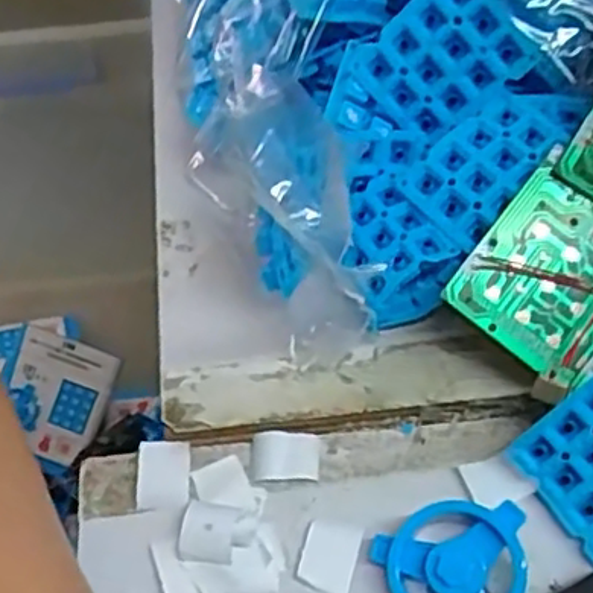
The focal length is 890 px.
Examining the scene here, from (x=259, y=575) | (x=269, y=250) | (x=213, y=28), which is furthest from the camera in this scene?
(x=213, y=28)

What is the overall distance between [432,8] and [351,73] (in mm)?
40

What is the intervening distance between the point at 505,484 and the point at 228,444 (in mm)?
111

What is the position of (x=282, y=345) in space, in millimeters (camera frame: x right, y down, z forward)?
(-6, 21, 367)

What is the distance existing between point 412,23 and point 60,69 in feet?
2.49

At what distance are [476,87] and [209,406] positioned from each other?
16.8cm

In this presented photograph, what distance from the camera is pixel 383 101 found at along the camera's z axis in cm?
37.6

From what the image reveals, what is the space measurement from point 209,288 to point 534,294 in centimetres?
14.1

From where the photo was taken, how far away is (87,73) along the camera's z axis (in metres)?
1.05

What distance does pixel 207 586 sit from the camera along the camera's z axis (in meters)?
0.32

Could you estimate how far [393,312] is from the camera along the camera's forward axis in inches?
14.33

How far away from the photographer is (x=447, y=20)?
0.36 meters

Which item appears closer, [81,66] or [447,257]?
[447,257]

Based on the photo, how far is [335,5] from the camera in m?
0.39

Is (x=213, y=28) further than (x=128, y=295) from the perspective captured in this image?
No

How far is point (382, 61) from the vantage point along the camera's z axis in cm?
37.0

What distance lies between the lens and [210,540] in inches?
12.80

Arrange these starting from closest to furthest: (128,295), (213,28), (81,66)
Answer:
(213,28)
(81,66)
(128,295)

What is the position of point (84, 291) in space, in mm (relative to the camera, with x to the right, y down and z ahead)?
(-302, -6, 1268)

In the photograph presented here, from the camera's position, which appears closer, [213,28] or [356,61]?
[356,61]

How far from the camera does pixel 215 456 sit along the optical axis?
0.35 m

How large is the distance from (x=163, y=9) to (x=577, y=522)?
0.36m

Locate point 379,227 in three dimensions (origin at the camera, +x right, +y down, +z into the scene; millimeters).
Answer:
(33, -27, 359)
